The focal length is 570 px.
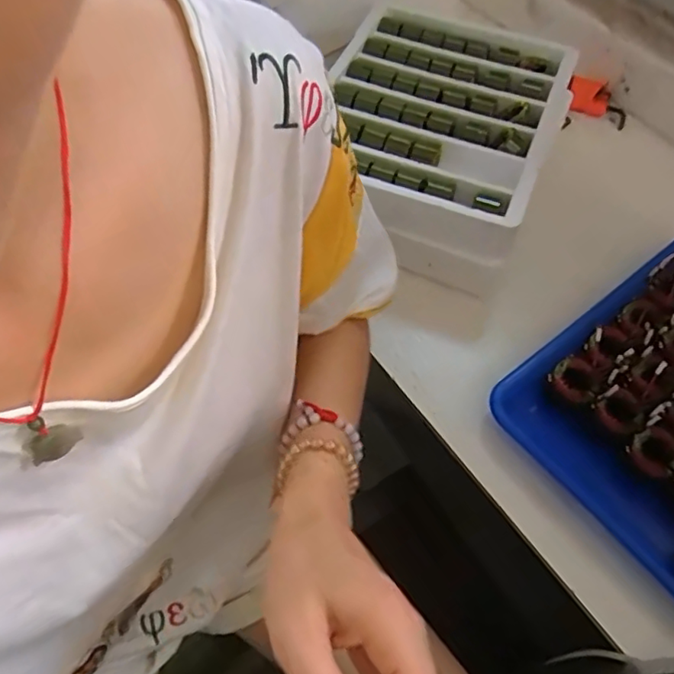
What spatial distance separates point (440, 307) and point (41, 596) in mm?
425

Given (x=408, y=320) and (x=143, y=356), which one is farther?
(x=408, y=320)

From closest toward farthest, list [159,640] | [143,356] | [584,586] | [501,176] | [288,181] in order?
[143,356]
[288,181]
[584,586]
[159,640]
[501,176]

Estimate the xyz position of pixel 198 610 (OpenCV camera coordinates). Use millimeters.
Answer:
(-122, 239, 508)

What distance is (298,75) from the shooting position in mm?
255

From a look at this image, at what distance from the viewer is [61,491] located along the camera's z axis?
268 millimetres

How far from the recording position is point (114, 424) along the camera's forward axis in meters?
0.258

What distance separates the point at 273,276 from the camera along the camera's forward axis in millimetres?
305

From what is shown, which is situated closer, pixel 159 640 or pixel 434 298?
pixel 159 640

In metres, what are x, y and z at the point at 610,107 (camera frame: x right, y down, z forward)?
(0.360, -0.303, 0.743)

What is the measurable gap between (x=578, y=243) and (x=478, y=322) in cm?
19.2

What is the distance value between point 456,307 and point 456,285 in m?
0.024

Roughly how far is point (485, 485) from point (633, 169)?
18.38 inches

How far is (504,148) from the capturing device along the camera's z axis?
0.583 meters

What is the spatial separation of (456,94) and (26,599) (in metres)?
0.597

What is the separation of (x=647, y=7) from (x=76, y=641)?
0.893 metres

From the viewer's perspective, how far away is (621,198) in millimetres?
678

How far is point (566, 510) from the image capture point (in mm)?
463

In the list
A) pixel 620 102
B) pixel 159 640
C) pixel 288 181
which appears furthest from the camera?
pixel 620 102

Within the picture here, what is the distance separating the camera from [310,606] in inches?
10.60

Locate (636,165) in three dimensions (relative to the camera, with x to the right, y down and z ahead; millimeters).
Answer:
(374, -215, 706)

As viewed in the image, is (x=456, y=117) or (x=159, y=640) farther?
(x=456, y=117)

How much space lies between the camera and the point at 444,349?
0.564 meters
